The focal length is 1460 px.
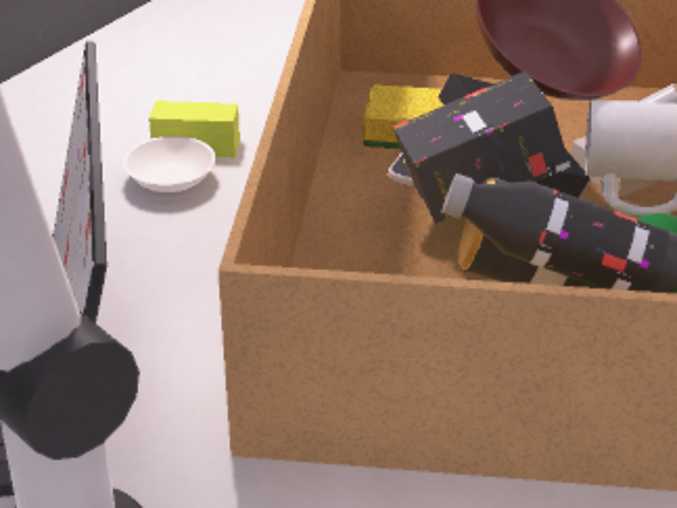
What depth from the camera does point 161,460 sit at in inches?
42.43

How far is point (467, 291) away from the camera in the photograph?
3.170ft

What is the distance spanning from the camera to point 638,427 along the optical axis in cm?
101.6

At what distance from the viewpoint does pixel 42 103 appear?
1506 millimetres

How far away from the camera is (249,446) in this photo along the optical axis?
3.520ft

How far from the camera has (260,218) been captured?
1.087 metres

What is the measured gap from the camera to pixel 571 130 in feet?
4.761

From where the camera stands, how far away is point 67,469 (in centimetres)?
89.8

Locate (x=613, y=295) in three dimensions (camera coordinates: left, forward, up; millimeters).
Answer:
(-181, 956, -28)

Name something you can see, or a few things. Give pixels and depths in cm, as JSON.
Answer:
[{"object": "bottle", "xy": [571, 235], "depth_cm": 102.3}, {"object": "bowl", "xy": [170, 164], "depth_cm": 140.3}, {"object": "mug", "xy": [650, 147], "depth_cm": 123.8}, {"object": "box", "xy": [483, 141], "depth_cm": 114.4}]
